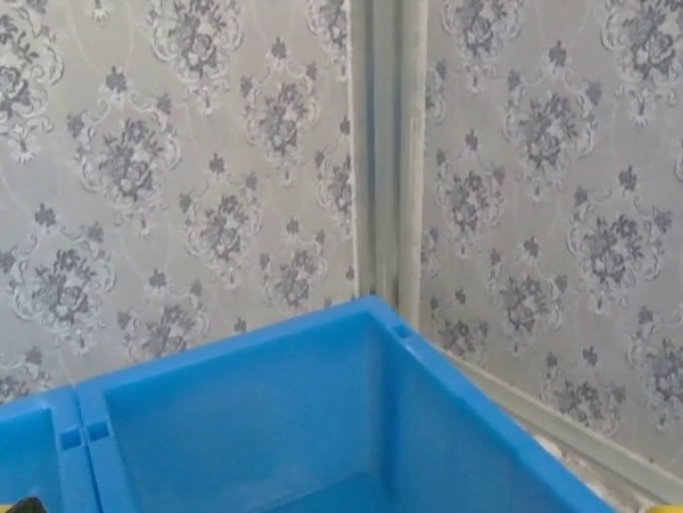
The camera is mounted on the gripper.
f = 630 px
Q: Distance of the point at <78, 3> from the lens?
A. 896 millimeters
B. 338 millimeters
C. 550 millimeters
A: B
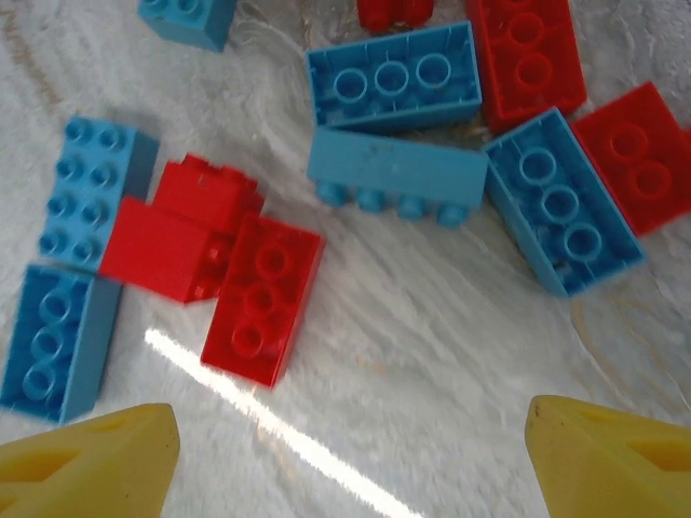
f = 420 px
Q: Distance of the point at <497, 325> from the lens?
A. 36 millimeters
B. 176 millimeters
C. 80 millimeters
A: B
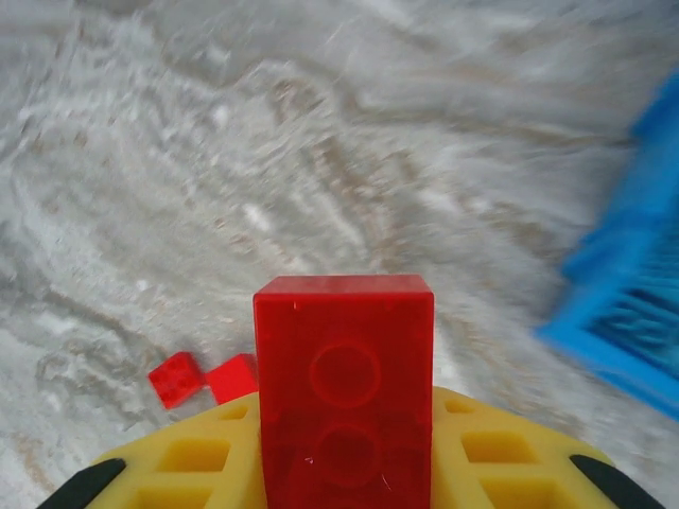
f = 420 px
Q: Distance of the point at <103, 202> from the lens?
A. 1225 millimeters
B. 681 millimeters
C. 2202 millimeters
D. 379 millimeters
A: D
